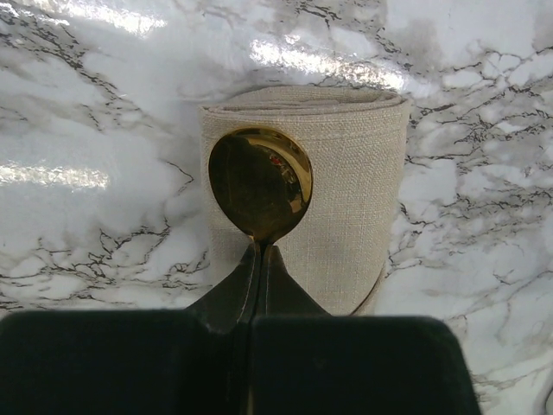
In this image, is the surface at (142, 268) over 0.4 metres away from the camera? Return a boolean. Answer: False
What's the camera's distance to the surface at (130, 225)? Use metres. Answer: 0.16 metres
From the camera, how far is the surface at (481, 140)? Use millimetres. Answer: 194 millimetres
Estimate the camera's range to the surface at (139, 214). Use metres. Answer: 0.15 metres
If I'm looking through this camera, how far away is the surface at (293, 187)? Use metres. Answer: 0.13 metres
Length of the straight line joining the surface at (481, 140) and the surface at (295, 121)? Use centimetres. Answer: 12 centimetres
